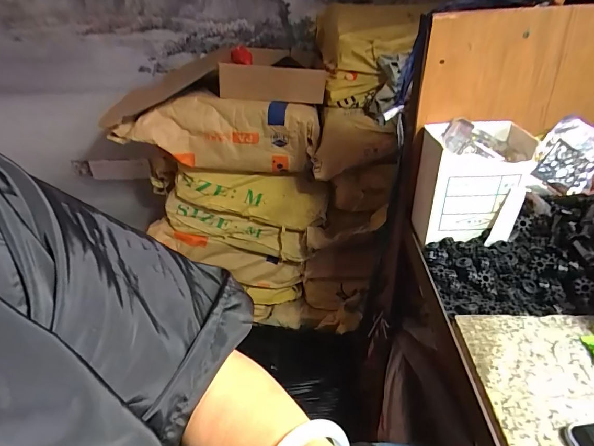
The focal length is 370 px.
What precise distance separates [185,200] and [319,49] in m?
0.696

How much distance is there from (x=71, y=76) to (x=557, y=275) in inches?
71.38

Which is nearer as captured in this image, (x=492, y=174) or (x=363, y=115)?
(x=492, y=174)

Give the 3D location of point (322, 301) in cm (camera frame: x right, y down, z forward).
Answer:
(9.0, 27.9, 131.1)

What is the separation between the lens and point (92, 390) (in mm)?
176

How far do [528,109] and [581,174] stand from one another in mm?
114

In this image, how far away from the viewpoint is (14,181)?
0.601 feet

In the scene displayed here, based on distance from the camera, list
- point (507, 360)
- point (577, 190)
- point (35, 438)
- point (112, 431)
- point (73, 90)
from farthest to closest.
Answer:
1. point (73, 90)
2. point (577, 190)
3. point (507, 360)
4. point (112, 431)
5. point (35, 438)

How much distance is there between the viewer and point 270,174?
1.052m

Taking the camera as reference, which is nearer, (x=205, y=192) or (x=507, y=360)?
(x=507, y=360)

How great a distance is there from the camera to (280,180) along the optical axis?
1.078m

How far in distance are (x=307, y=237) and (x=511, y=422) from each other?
0.766 metres

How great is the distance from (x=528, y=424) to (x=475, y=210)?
0.879 ft

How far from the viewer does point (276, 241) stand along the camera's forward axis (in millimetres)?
1163

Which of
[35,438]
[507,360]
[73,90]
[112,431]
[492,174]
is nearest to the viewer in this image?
[35,438]

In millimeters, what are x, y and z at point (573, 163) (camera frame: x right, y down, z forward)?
(384, -82, 511)

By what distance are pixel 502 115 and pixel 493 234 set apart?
0.173m

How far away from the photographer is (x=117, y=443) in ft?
0.625

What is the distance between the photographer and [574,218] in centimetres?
46.1

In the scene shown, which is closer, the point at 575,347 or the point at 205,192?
the point at 575,347

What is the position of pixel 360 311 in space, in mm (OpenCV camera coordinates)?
(213, 296, 1242)

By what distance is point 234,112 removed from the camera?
94.5cm

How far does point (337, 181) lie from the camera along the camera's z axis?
1.035 m
